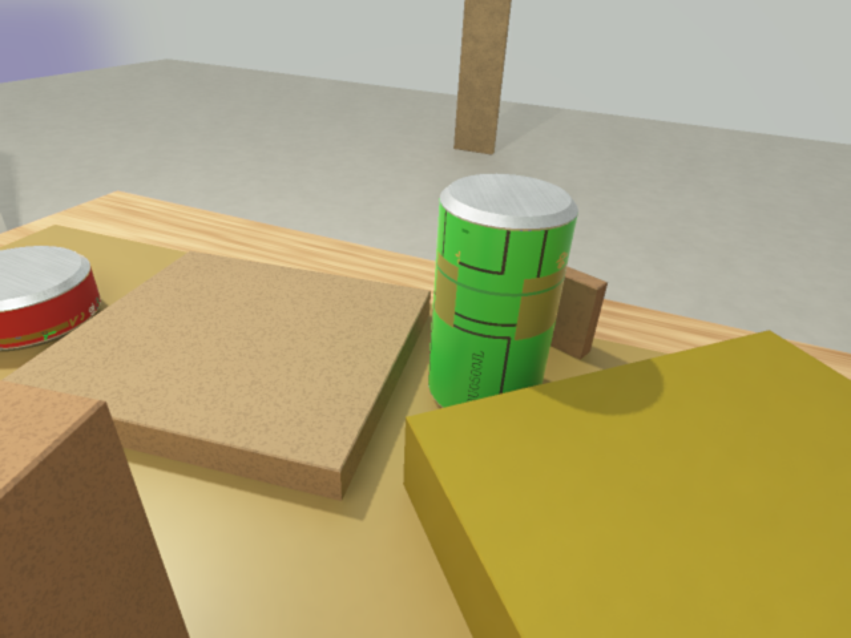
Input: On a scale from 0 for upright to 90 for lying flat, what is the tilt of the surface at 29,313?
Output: 1°
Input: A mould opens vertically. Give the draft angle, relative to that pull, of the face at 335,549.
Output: 90°
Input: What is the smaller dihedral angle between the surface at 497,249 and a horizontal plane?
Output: 90°
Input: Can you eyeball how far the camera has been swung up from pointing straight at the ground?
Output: 57°
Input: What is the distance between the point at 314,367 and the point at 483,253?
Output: 12 cm
